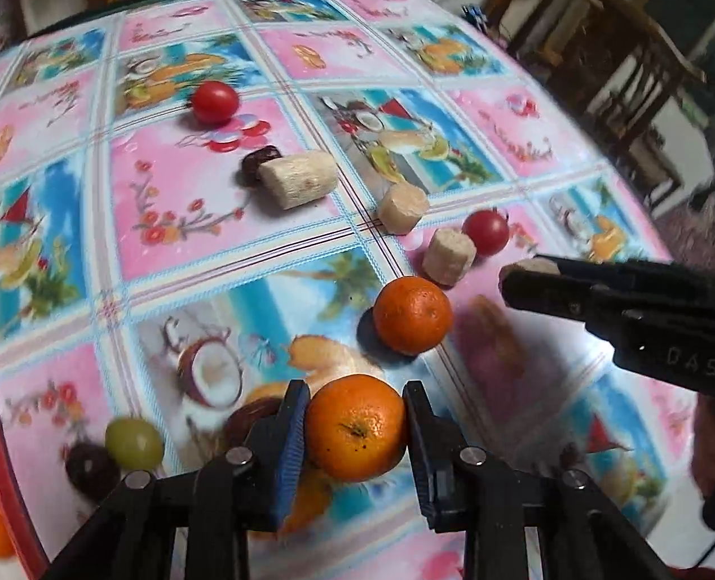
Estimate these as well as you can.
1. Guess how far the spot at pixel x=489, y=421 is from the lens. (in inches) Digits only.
6.5
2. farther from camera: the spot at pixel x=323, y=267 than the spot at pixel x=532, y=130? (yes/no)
no
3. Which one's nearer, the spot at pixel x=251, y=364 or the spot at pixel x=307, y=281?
spot at pixel x=251, y=364
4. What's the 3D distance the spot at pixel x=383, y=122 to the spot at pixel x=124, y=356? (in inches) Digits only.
9.2
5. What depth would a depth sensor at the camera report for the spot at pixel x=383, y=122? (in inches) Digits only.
9.7
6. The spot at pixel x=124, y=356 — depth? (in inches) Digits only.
5.3
